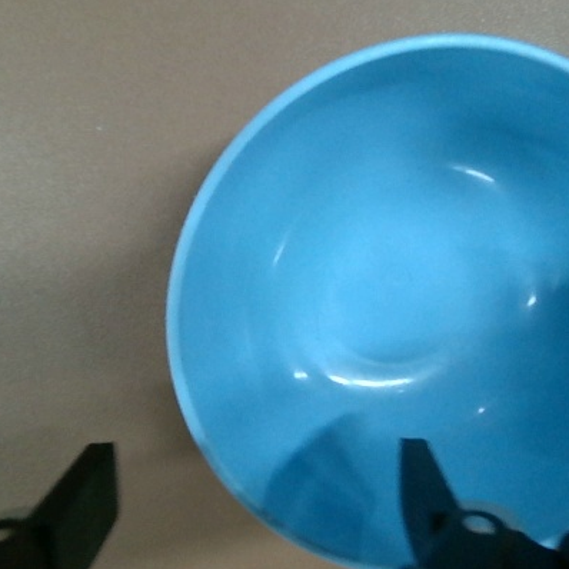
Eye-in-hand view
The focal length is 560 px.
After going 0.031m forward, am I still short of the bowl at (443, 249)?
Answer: no
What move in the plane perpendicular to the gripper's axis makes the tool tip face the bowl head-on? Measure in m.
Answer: 0.057m to the right and 0.061m up in the gripper's own frame.
